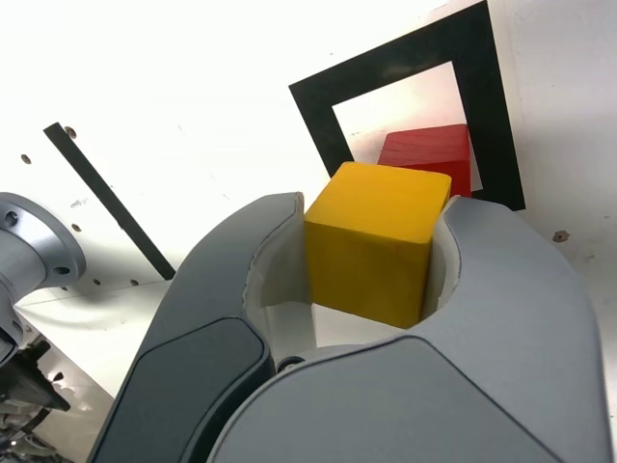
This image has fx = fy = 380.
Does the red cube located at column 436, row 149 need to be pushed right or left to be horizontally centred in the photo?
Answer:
left
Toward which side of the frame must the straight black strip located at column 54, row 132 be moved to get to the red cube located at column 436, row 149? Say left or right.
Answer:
right
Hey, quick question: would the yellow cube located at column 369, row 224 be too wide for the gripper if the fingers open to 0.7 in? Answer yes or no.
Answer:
yes
